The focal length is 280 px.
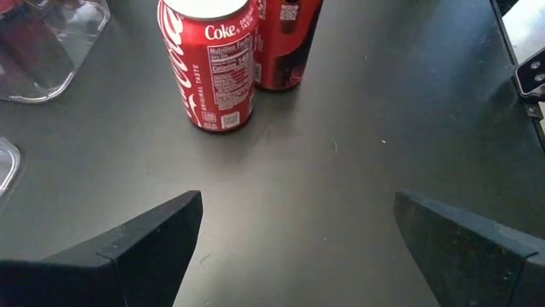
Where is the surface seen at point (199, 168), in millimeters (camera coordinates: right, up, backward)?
(-66, -10, -243)

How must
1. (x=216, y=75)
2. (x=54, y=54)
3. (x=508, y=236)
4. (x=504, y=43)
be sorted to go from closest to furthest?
(x=508, y=236)
(x=216, y=75)
(x=54, y=54)
(x=504, y=43)

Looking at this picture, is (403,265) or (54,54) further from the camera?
(54,54)

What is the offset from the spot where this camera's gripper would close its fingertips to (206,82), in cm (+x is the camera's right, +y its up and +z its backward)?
(-5.9, 7.2, -8.7)

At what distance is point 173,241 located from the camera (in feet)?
0.284

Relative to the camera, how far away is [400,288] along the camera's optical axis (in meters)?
0.216

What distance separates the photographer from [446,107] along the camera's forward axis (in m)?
0.303

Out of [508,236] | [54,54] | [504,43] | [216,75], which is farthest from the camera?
[504,43]

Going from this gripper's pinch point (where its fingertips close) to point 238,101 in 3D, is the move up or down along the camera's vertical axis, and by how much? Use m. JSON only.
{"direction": "up", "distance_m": 0.064}

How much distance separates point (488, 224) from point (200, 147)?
220 millimetres

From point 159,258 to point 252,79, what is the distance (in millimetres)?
172

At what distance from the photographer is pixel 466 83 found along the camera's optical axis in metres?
0.322

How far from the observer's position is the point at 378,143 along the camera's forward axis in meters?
0.273

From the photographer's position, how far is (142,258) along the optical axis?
0.234ft

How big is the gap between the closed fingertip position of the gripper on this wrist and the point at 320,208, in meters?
0.135

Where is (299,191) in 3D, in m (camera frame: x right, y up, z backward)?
(0.021, -0.031, -0.243)

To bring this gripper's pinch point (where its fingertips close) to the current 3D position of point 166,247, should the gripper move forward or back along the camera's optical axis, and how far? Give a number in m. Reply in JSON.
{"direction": "back", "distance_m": 0.027}

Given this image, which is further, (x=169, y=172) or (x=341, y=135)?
(x=341, y=135)

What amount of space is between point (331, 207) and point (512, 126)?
23.4 centimetres

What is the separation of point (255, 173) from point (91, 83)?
18.7cm

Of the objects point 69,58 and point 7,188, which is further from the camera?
point 69,58

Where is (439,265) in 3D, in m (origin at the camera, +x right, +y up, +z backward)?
(0.049, -0.032, -0.081)

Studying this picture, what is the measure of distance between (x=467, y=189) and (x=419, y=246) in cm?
21.9

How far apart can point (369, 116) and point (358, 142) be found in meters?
0.036

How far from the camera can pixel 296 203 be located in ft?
0.781

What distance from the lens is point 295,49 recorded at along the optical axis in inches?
9.55

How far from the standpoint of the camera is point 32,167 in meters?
0.228
